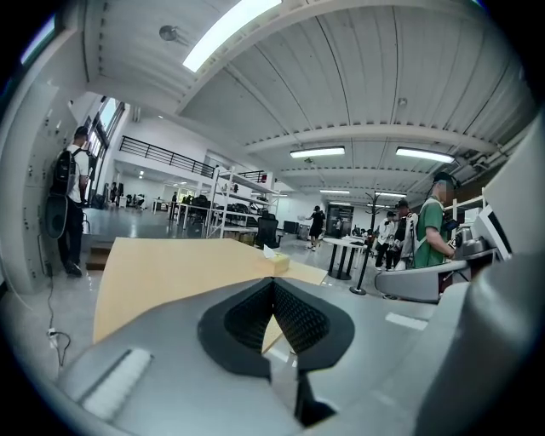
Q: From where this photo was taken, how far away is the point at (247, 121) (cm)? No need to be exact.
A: ~221 cm.
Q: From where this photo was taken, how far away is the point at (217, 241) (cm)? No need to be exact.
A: ~111 cm.
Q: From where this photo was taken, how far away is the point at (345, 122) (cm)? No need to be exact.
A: ~177 cm.
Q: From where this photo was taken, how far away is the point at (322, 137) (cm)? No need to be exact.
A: ~213 cm.
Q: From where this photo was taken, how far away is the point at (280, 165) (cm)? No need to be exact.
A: ~426 cm.
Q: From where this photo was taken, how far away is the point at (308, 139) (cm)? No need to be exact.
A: ~228 cm.
